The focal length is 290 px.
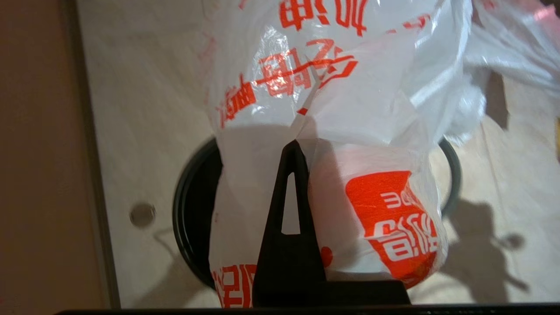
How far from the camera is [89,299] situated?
0.576m

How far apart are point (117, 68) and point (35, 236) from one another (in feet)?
1.372

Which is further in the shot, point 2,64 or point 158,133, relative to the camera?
point 158,133

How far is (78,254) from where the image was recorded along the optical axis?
1.889ft

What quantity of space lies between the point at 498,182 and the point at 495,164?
0.043 metres

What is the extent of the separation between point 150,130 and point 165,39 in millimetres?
229

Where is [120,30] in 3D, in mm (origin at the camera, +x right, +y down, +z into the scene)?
(-395, -324, 695)

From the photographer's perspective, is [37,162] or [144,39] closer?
[37,162]

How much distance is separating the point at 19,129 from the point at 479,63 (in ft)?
2.745

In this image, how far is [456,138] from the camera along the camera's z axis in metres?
0.682

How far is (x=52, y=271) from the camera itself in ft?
1.665

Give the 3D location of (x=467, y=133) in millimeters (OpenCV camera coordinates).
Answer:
(443, -65, 665)

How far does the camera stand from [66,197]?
1.883 ft

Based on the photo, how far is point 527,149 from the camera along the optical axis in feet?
2.205

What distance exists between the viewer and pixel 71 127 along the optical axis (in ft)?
2.058

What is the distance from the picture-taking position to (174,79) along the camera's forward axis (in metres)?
0.701

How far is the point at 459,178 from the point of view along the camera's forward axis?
674 millimetres

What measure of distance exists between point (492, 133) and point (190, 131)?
0.741m

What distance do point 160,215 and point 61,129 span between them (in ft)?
0.938

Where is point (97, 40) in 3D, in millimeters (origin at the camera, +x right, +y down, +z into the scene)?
(-454, -299, 695)

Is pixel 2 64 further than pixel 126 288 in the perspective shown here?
No
